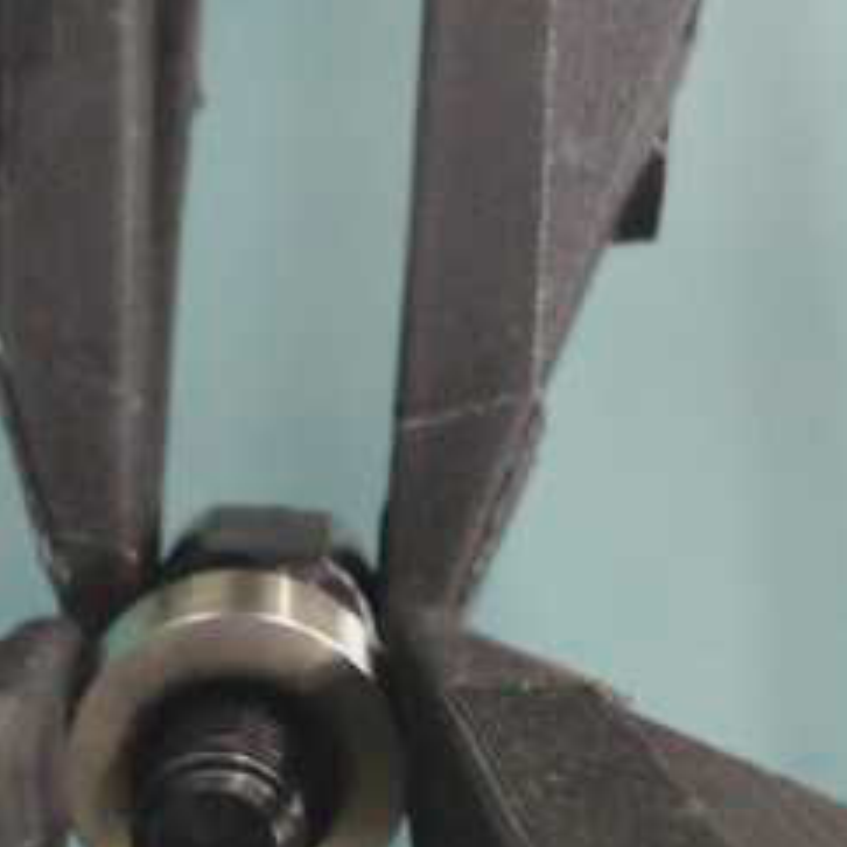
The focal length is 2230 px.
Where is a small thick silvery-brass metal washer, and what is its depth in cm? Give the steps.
Position in the image: (267, 638)
Endpoints: (71, 750), (397, 750)
Size in the image = 397 − 71 = 326 px
True size ≈ 2.2 cm
Depth = focal length × true size ÷ size in the image = 2230 × 2.2 ÷ 326 = 15.0 cm
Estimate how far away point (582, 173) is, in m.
0.155
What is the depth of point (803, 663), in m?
0.320
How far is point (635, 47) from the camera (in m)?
0.153
